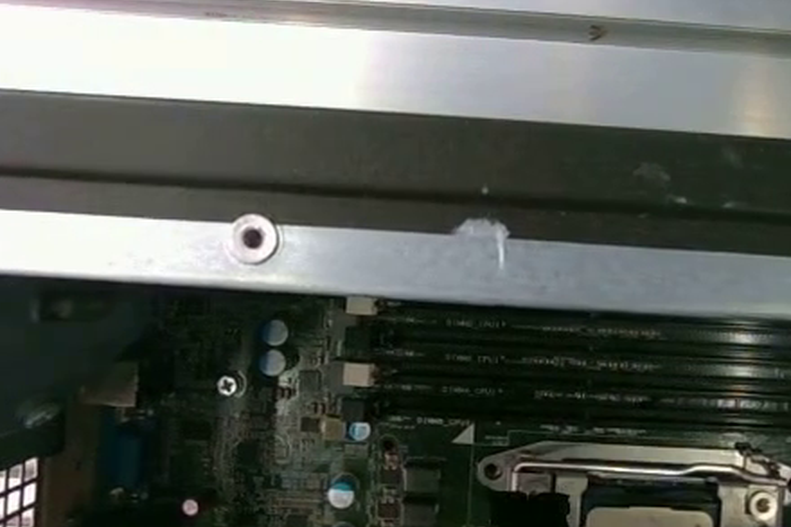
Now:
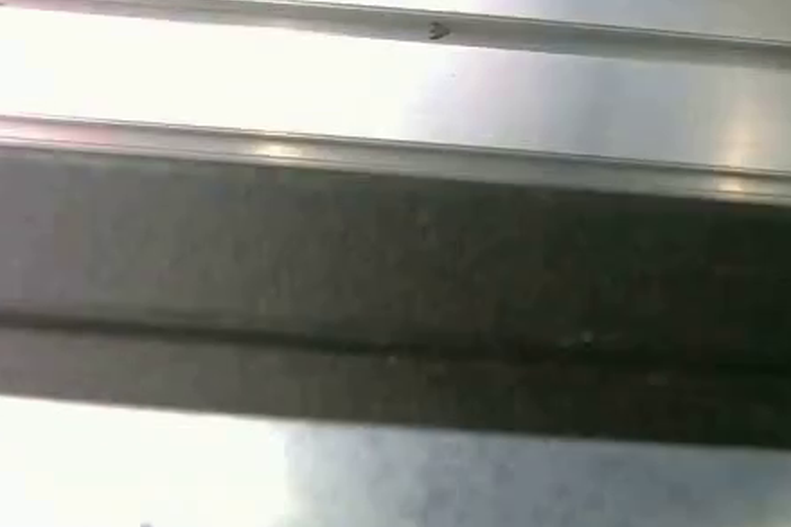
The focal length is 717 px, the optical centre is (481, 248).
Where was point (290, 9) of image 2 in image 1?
[475, 17]
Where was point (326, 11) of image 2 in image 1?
[506, 18]
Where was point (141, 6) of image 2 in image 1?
[347, 15]
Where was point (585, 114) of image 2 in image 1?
[727, 103]
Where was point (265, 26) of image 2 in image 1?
[453, 31]
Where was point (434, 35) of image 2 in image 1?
[592, 36]
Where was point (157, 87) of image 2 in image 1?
[365, 85]
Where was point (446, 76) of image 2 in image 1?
[609, 72]
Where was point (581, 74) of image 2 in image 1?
[723, 69]
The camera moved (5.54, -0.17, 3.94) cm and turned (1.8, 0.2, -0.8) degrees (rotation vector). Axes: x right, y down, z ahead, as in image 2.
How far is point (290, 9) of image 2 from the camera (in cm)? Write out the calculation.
Match in image 1: (475, 17)
Lens distortion: small
Without the rotation = (475, 17) rotated by (-1.8, -0.2, 0.8) degrees = (476, 42)
Disparity in x = 476 - 290 = 186 px
Pixels from centre = 476 - 481 = -5 px
Depth = (focal length · move right - pixels from centre · move ahead) / disparity = (717 · 5.54 - (-5) · 3.94) / 186 = (3972.18 - (-19.7)) / 186 = 3991.88 / 186 = 21.5 cm
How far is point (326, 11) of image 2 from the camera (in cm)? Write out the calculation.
Match in image 1: (506, 18)
Lens distortion: small
Without the rotation = (506, 18) rotated by (-1.8, -0.2, 0.8) degrees = (506, 43)
Disparity in x = 506 - 326 = 180 px
Pixels from centre = 506 - 481 = 25 px
Depth = (focal length · move right - pixels from centre · move ahead) / disparity = (717 · 5.54 - 25 · 3.94) / 180 = (3972.18 - 98.5) / 180 = 3873.68 / 180 = 21.5 cm
